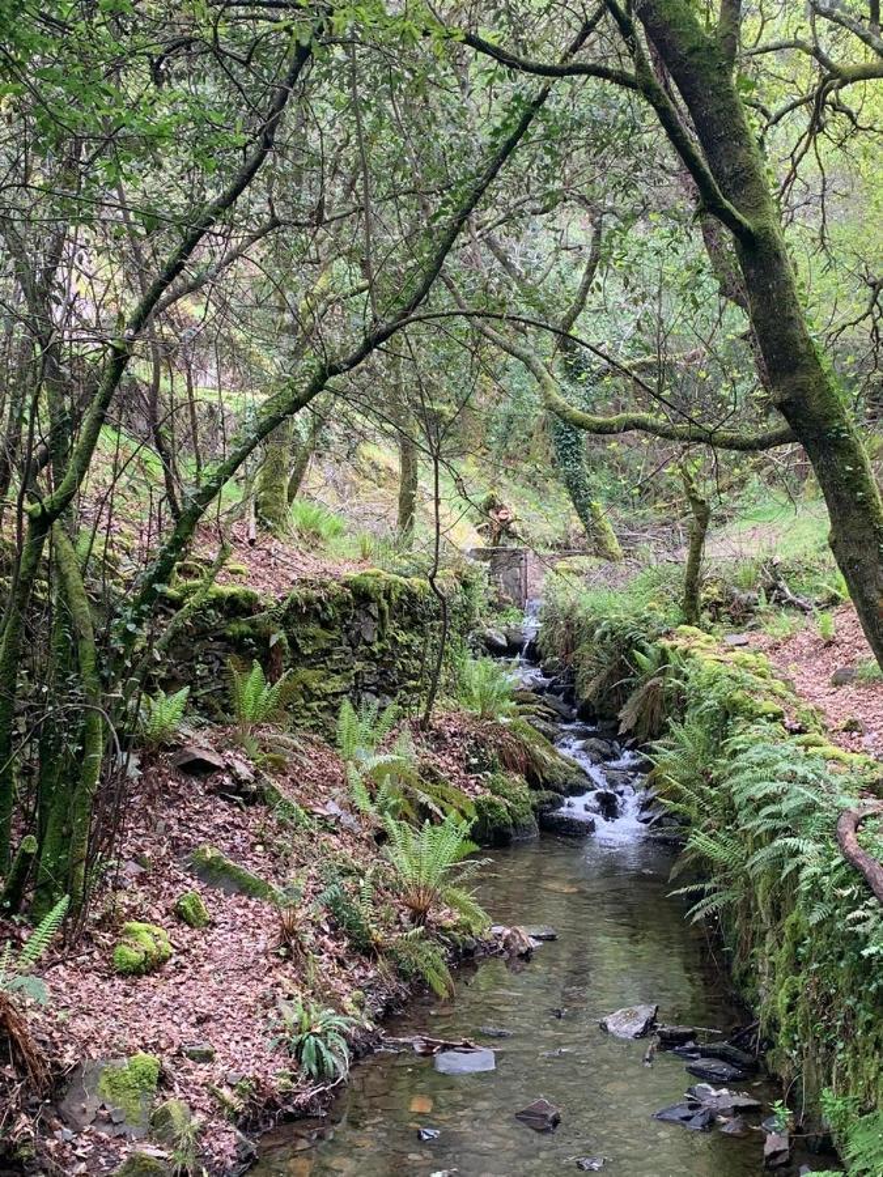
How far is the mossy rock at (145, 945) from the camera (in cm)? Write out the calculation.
Edge pixels: (112, 949), (173, 949)
Physical span ~ 31.7 cm
Span in the image = 173 - 112 = 61 px
Focal length ~ 960 px
Depth = focal length * physical span / span in the image = 960 * 31.7 / 61 = 498.9 cm
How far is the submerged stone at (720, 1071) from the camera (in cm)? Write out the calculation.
Edge pixels: (690, 1061), (743, 1080)
Physical span ~ 31.3 cm
Span in the image = sqrt((743 - 690)**2 + (1080 - 1061)**2) = 56 px
Depth = focal length * physical span / span in the image = 960 * 31.3 / 56 = 536.6 cm
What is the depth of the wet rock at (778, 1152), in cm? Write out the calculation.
Edge pixels: (776, 1131), (776, 1167)
Physical span ~ 16.7 cm
Span in the image = 1167 - 1131 = 36 px
Depth = focal length * physical span / span in the image = 960 * 16.7 / 36 = 445.3 cm
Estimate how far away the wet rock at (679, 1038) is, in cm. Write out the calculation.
Edge pixels: (655, 1036), (697, 1036)
Physical span ~ 25.2 cm
Span in the image = 697 - 655 = 42 px
Depth = focal length * physical span / span in the image = 960 * 25.2 / 42 = 576.0 cm
